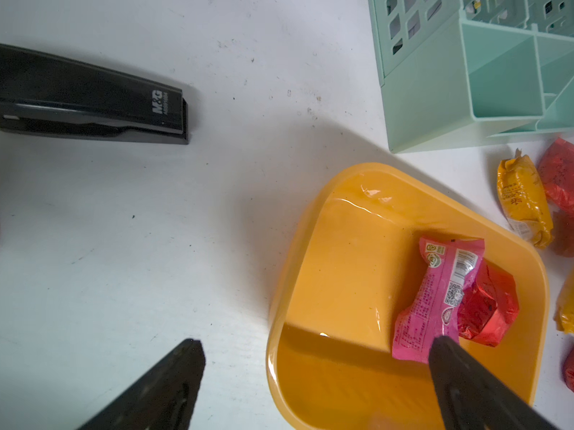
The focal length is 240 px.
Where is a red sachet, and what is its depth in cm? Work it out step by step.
Position in the image: (488, 309)
Edge pixels: (471, 339), (508, 273)
Apparent size = √((508 − 471)² + (339 − 273)²) = 76 px
Physical size ≈ 6.7 cm
Distance from the camera = focal length × physical size ÷ apparent size = 240 × 6.7 ÷ 76 = 21.2 cm
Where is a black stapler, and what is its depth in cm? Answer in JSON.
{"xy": [46, 94], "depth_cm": 12.3}
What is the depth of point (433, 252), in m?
0.22
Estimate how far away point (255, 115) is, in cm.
19.7
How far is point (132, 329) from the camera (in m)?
0.16
